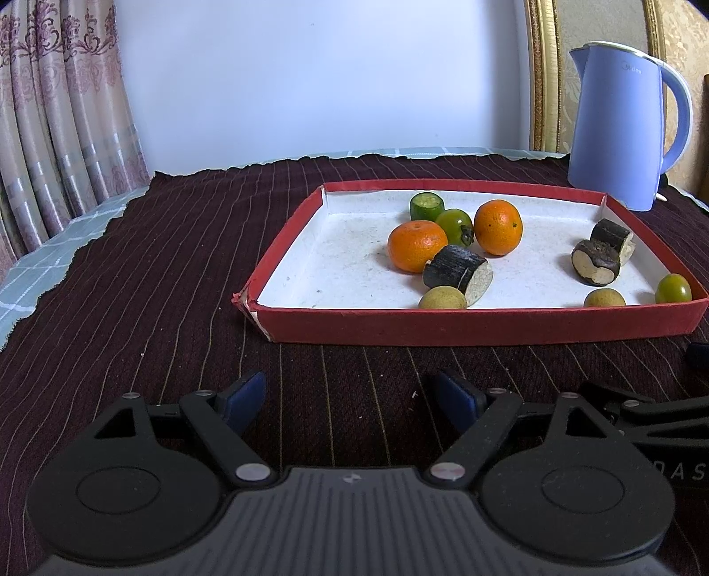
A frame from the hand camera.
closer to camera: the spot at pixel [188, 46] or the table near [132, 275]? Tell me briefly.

The nearer one is the table near [132, 275].

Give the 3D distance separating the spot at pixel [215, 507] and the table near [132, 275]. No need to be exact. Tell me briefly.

Straight line: 0.33 m.

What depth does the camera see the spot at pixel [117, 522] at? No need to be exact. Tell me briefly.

That's 0.04 m.

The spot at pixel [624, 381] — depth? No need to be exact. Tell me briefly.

Its depth is about 0.14 m.

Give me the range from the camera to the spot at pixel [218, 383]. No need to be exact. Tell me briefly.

I'd say 0.18 m.

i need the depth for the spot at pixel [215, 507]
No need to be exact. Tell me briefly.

I'd estimate 0.05 m.

